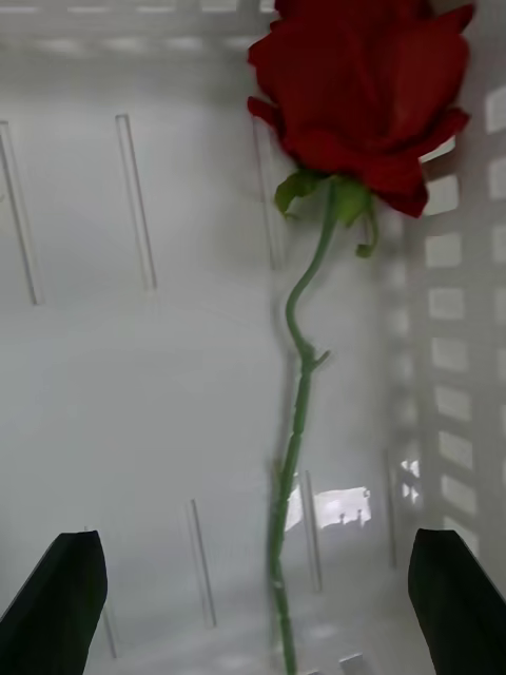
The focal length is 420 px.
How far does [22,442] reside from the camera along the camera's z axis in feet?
0.590

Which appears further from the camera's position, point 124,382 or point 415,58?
point 124,382

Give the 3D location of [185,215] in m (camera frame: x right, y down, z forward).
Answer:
(-0.028, -0.055, 0.185)

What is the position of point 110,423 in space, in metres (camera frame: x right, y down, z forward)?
(-0.062, 0.038, 0.188)

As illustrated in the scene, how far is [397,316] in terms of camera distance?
0.218 metres

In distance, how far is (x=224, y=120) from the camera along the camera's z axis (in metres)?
0.184

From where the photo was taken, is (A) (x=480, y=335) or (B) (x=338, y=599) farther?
(B) (x=338, y=599)

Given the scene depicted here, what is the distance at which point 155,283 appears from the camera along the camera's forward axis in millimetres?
185

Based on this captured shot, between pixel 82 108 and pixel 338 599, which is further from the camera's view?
pixel 338 599

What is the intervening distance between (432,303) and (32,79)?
0.202 m

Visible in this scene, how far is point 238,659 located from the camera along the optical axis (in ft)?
0.713

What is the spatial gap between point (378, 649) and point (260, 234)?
0.754 feet

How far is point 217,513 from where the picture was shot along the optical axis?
0.206m

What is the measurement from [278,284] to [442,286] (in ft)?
0.259

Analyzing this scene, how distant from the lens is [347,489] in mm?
224

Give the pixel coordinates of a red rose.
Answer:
(363, 96)

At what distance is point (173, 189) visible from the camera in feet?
0.597

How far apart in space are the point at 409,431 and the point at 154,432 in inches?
5.44
